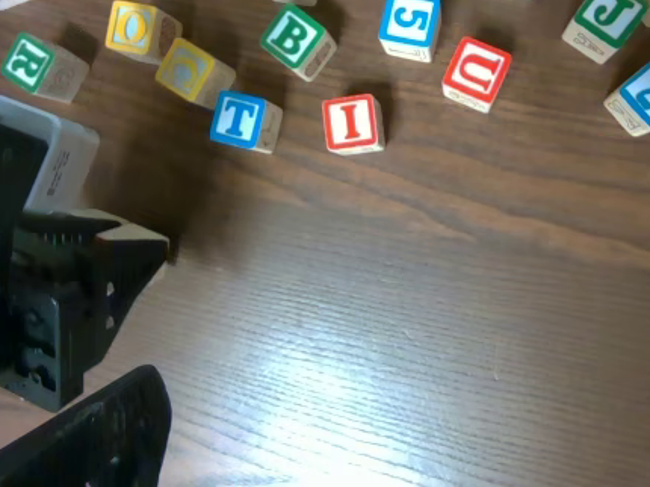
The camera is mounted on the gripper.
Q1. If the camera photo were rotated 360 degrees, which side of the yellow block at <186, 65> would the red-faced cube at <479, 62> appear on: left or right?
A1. right

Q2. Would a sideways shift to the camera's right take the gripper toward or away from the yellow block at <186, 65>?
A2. away from

